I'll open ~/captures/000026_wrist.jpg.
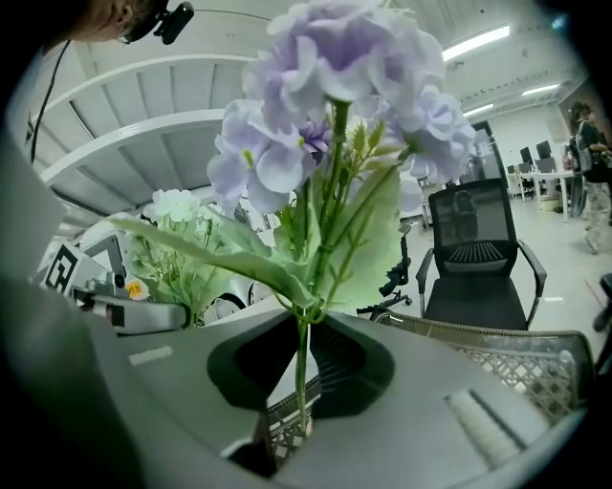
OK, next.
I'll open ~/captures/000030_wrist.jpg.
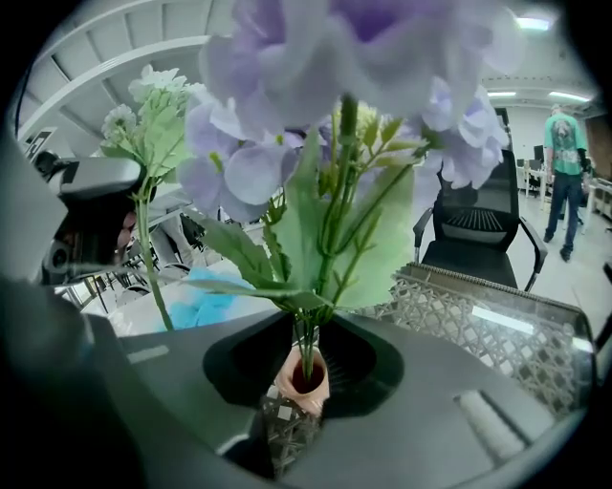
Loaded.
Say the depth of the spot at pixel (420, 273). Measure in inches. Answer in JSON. {"answer_in": 12.4}
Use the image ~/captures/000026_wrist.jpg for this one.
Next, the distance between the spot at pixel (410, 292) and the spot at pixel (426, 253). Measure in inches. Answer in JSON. {"answer_in": 32.1}
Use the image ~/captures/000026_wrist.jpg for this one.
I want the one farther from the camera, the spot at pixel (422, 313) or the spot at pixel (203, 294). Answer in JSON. {"answer": "spot at pixel (422, 313)"}
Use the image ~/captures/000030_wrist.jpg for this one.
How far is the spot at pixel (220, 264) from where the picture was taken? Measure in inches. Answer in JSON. {"answer_in": 30.1}
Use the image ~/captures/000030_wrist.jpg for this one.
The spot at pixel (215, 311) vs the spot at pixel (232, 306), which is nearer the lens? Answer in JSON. {"answer": "spot at pixel (215, 311)"}
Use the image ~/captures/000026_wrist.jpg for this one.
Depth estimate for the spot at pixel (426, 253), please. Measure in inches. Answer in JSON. {"answer_in": 27.3}
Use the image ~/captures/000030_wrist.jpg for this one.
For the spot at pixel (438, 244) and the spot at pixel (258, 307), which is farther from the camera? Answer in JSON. {"answer": "spot at pixel (438, 244)"}
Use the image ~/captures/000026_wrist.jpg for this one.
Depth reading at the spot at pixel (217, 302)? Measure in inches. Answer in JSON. {"answer_in": 35.1}
